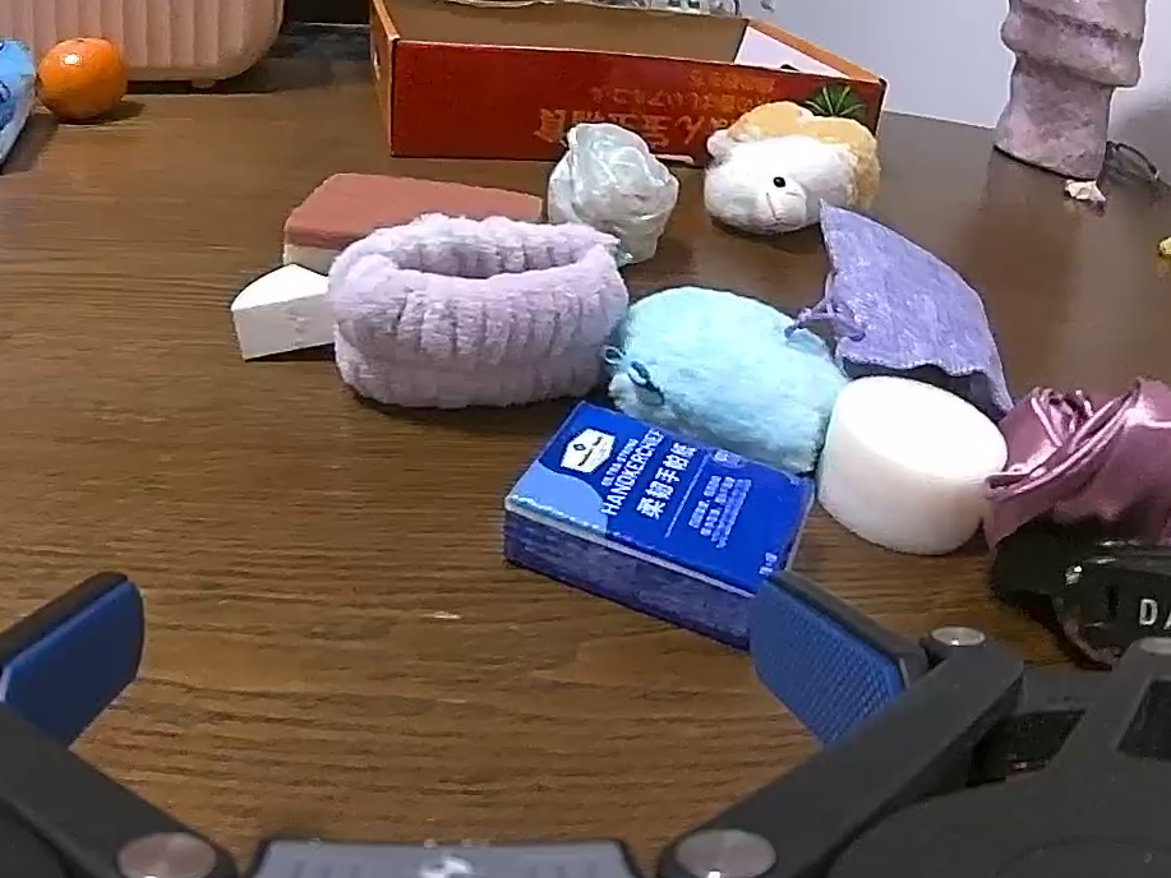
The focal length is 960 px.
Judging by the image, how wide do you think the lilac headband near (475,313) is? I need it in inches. Close to 2.5 in.
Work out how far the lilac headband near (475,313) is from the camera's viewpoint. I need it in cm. Close to 29.1 cm.
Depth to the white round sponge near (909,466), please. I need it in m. Depth: 0.257 m.
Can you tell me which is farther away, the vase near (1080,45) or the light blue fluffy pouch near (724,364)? The vase, by depth.
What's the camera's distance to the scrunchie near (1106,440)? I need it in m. The camera is 0.198 m from the scrunchie near (1106,440).
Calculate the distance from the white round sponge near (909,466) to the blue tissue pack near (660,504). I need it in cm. Somewhere around 8.2 cm.
